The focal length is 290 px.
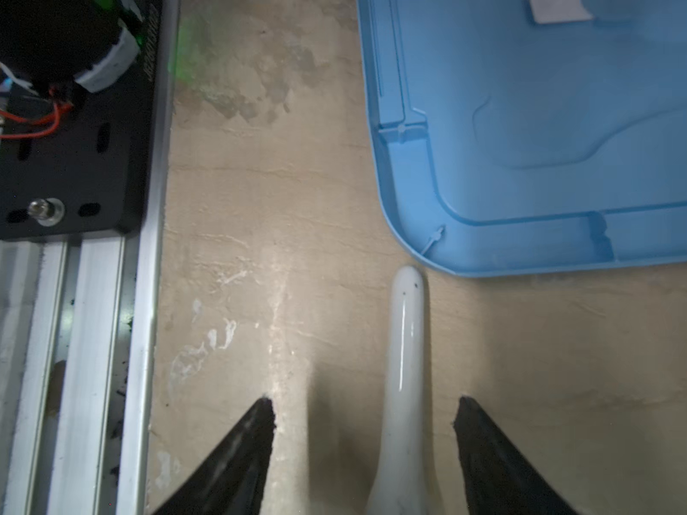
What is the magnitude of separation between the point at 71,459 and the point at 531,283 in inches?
8.08

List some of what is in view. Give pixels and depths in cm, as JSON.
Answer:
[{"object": "pestle", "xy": [405, 348], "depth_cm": 10.7}]

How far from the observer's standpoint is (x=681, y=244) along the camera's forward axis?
4.18 inches

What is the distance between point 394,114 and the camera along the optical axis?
0.132 metres

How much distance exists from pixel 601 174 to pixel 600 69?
0.163 feet

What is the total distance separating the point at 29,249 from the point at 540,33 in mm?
264

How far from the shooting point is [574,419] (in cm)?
10.6

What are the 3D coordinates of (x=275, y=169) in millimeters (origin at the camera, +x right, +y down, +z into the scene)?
(-32, -40, 143)

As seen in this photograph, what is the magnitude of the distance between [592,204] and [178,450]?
0.643 feet

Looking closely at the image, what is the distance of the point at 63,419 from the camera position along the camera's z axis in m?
0.135

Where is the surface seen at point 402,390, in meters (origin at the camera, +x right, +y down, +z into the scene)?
(0.021, 0.045, 0.103)

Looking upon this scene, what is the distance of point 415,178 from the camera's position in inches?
5.09

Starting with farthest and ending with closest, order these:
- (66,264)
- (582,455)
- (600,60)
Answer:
1. (66,264)
2. (600,60)
3. (582,455)

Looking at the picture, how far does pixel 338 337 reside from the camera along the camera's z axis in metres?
0.124

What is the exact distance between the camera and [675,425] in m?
0.100

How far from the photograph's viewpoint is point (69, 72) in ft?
0.457

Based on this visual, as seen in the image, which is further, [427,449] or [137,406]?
[137,406]
